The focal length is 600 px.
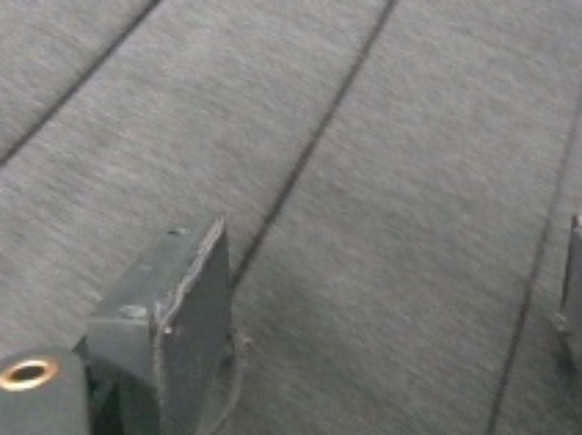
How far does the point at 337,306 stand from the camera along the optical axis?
11.2 centimetres

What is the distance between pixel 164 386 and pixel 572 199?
0.089m

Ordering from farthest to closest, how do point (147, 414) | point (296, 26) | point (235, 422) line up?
1. point (296, 26)
2. point (235, 422)
3. point (147, 414)

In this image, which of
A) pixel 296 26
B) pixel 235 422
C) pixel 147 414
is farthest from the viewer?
pixel 296 26

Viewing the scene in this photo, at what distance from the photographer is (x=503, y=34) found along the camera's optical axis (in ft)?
0.445

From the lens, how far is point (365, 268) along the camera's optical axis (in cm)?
11.4

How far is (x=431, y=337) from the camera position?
10.7cm

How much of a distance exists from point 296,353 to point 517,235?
0.048 m

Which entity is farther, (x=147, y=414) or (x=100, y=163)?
(x=100, y=163)

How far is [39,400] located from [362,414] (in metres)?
0.061

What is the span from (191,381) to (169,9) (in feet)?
0.349

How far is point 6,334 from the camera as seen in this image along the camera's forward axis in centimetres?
11.6

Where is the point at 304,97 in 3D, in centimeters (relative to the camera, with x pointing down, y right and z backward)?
(-2.7, 0.3, -13.4)

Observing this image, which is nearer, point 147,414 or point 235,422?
point 147,414

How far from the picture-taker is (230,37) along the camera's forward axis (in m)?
0.144

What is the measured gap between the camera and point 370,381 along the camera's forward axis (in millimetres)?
105

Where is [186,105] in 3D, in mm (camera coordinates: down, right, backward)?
(-25, -23, -137)

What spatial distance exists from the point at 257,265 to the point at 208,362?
0.037 metres

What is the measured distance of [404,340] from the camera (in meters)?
0.108

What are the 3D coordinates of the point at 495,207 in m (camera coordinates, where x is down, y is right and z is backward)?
(-0.002, 0.041, -0.117)

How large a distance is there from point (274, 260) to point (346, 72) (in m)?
0.048

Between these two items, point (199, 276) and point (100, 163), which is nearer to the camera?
point (199, 276)

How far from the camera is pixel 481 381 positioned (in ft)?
0.338
